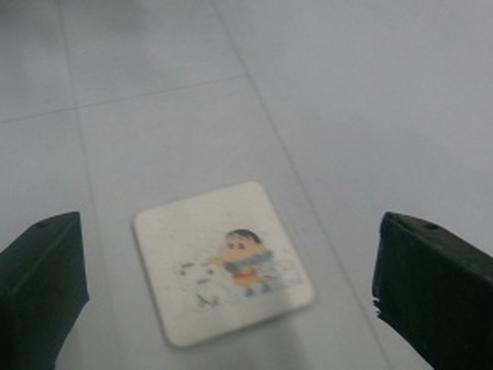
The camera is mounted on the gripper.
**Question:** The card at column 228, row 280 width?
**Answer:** 5.7 centimetres

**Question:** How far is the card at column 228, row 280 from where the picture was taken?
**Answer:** 14.6 centimetres

